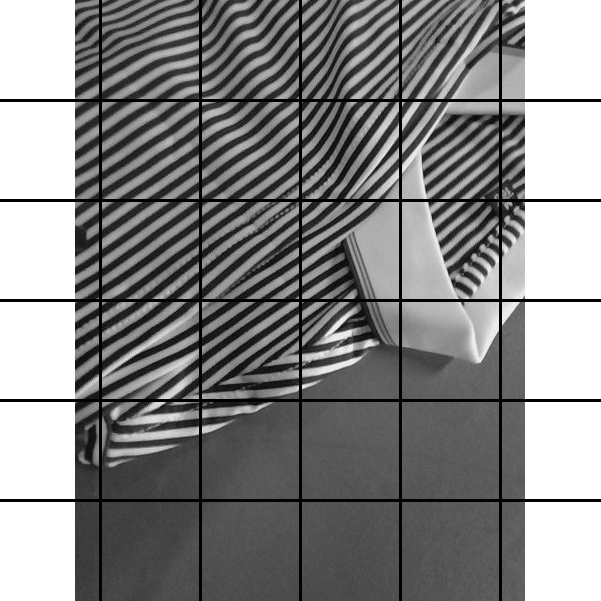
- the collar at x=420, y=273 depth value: 18cm
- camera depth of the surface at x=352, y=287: 18cm
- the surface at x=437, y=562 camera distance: 17cm
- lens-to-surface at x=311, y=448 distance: 17cm
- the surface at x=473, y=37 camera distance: 21cm
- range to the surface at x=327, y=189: 19cm
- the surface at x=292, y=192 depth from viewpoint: 19cm
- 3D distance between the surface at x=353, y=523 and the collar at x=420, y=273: 10cm
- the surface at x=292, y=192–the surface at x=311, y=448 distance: 11cm
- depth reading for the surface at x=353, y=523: 17cm
